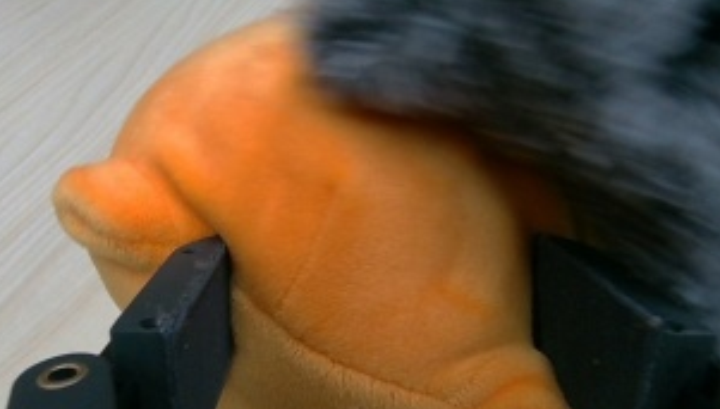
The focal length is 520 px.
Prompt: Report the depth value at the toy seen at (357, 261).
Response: Around 83 millimeters.

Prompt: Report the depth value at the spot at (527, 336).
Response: Around 91 millimeters.

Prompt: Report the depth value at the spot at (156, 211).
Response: Around 90 millimeters.

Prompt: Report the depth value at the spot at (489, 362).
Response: Around 85 millimeters.

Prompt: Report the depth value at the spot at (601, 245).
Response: Around 86 millimeters.

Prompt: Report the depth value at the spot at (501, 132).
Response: Around 91 millimeters.

